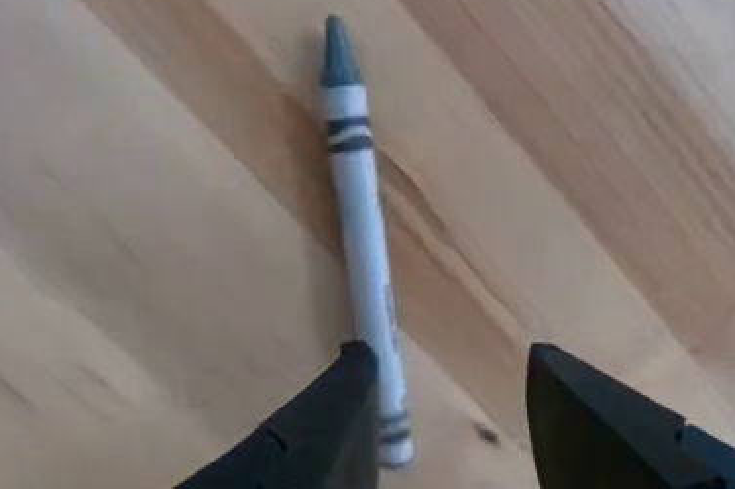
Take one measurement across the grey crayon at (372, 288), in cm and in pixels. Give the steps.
Actual span: about 9.4 cm
Edge pixels: (331, 16), (399, 466)
Span in pixels = sqrt((399 - 331)^2 + (466 - 16)^2) = 455 px
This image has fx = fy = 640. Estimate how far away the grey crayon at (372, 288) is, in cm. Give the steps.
Depth = focal length * actual span / span in pixels = 640 * 9.4 / 455 = 13.2 cm
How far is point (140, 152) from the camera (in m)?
0.12
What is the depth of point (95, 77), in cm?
11.7
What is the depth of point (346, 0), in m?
0.12
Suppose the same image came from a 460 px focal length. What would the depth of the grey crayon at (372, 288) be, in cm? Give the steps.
Depth = focal length * actual span / span in pixels = 460 * 9.4 / 455 = 9.5 cm
